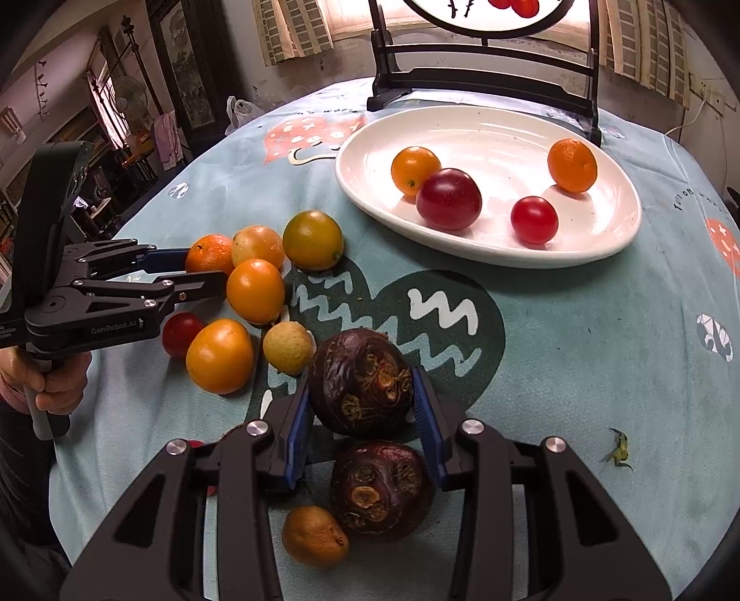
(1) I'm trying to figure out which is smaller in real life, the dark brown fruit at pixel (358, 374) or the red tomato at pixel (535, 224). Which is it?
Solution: the red tomato
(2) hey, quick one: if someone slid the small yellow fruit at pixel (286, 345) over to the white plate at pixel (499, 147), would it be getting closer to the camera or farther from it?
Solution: farther
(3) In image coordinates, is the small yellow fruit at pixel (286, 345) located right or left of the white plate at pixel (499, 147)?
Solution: left
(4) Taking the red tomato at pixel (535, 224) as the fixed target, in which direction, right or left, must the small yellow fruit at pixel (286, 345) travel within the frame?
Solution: right
